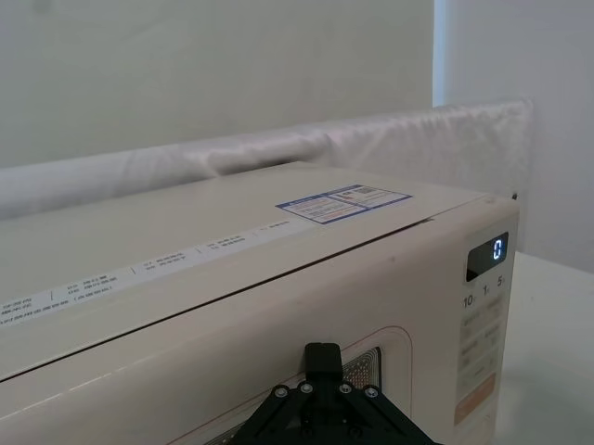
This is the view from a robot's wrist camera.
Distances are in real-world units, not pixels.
The estimated distance from the point at column 16, row 193 to the point at column 562, row 202 is 95 cm.
The point at column 428, row 134 lies at roughly 65 cm from the camera.
The estimated depth of the point at column 562, row 202 from the camera is 79 cm.
By my estimate, the point at column 16, row 193 is 34 cm from the camera.
Straight-line distance, the point at column 430, row 76 to the point at column 345, row 235: 73 cm.
The range from the camera to the point at column 449, row 33 is 86 cm.
In this photo, of the point at column 345, row 235 and the point at column 430, row 76, the more distant one is the point at column 430, row 76.
